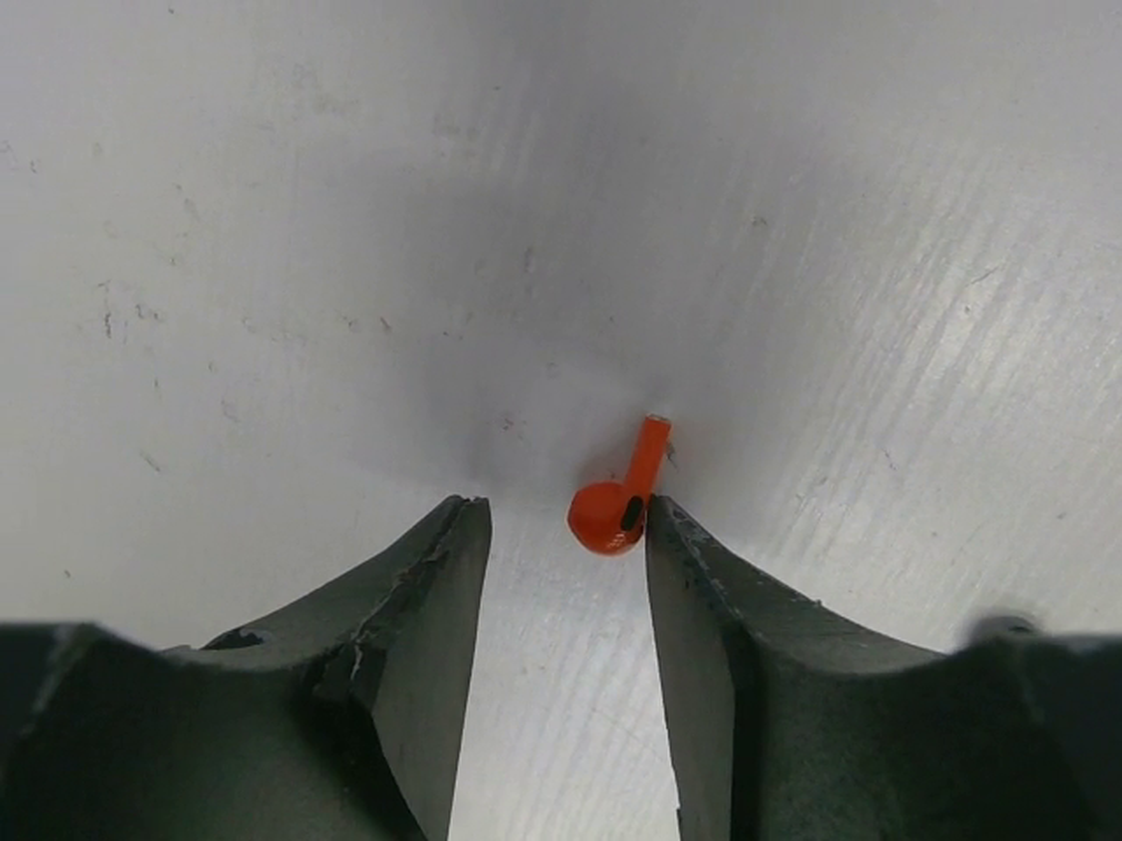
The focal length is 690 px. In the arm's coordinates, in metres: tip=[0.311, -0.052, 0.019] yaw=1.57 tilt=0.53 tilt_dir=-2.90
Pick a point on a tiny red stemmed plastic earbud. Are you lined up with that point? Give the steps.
Tiny red stemmed plastic earbud: pixel (609, 508)
Spot straight below the gripper: (565, 501)
Offset right in the picture ~ 0.010 m
Offset up in the picture ~ 0.000 m
Picture right, in the arm's axes = (cos(yaw), sin(yaw)) = (cos(1.57), sin(1.57)) = (0.001, 1.000)
Picture up, in the arm's axes = (-sin(yaw), cos(yaw)) = (-1.000, 0.001)
Move = offset right * picture right + offset up * picture up = 0.010 * (0.001, 1.000) + 0.000 * (-1.000, 0.001) = (0.000, 0.010) m
Target = tip + move = (0.311, -0.052) + (0.000, 0.010) = (0.311, -0.042) m
Length of the move = sqrt(0.000**2 + 0.010**2) = 0.010 m
Lined up (within 0.02 m)? 0.010 < 0.02, so yes
